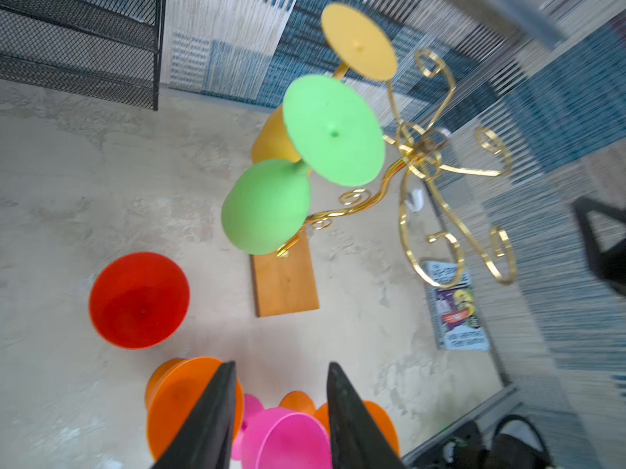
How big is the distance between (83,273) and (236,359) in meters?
0.25

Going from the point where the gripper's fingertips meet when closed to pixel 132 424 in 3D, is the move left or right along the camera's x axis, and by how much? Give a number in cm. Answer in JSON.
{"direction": "left", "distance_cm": 21.7}

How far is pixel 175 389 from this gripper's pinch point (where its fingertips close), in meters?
0.19

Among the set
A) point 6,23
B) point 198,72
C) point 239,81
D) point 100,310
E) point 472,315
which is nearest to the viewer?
point 100,310

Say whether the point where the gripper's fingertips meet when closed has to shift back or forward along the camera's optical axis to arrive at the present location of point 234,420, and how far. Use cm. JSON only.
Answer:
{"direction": "back", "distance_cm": 2.8}

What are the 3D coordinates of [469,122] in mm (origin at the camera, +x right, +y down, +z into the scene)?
(441, -304, 816)

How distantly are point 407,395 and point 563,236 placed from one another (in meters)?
0.49

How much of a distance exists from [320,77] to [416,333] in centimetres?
60.5

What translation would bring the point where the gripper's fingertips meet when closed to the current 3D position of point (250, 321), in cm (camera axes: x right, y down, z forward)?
(-9.5, 8.8, 34.2)

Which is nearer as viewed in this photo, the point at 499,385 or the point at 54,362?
the point at 54,362

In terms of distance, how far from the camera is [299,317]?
1.604 ft

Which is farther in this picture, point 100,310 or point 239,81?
point 239,81

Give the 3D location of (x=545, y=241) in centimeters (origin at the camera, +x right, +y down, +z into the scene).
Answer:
(53.8, 1.3, 70.1)

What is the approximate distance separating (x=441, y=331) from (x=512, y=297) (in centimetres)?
24.4

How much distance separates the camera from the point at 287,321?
473mm

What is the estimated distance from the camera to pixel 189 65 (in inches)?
19.54

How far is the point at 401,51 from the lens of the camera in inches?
25.26

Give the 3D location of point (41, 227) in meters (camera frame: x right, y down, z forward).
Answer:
(-0.375, -0.009, 0.314)

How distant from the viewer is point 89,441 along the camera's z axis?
284 millimetres

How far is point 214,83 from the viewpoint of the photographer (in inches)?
21.62

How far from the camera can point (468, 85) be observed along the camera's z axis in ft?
2.60

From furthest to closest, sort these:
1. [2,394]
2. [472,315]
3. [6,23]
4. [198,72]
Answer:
[472,315]
[198,72]
[6,23]
[2,394]

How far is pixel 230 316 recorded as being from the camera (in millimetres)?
420

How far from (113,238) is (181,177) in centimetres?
14.9

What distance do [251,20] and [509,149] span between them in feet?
2.27

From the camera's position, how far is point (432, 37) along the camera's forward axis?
0.63 meters

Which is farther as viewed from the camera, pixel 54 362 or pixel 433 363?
pixel 433 363
